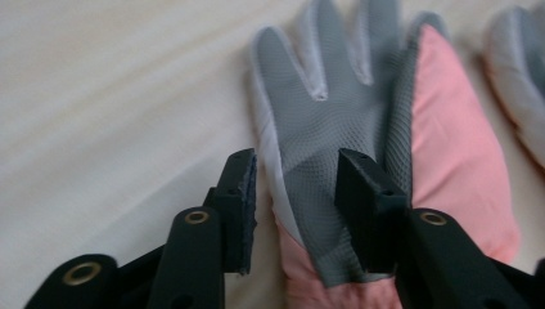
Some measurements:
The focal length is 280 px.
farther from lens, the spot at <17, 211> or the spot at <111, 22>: The spot at <111, 22>
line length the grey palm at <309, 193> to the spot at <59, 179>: 11 centimeters
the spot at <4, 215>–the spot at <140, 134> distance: 6 centimeters
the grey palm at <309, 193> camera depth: 11 centimeters
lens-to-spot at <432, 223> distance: 7 centimeters
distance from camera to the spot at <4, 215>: 12 centimeters
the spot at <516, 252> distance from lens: 13 centimeters
